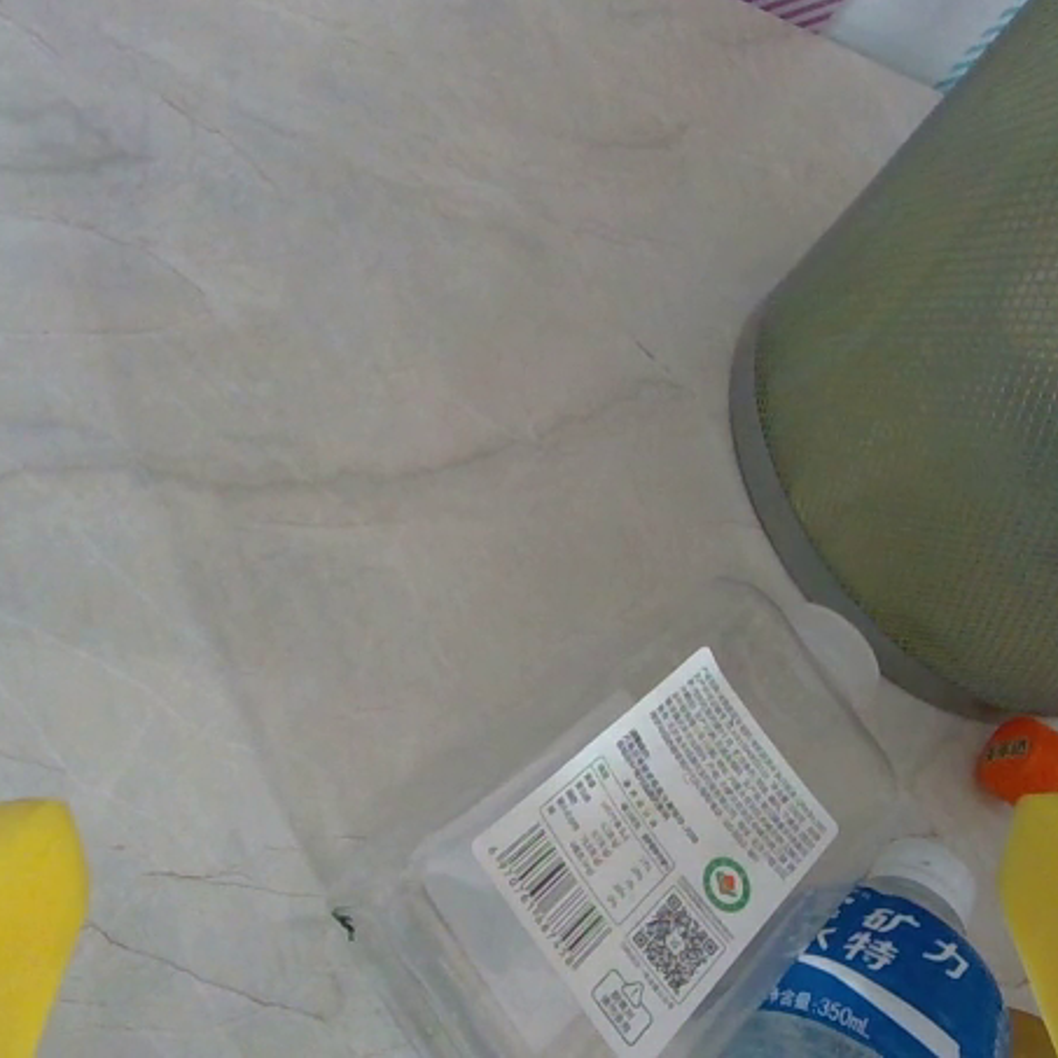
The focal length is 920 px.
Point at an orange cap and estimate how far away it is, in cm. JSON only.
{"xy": [1028, 755], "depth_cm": 31.0}
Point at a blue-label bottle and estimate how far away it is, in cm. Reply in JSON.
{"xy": [895, 965], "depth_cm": 22.4}
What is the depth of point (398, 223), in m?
0.332
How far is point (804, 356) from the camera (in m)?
0.327
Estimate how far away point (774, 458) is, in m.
0.337
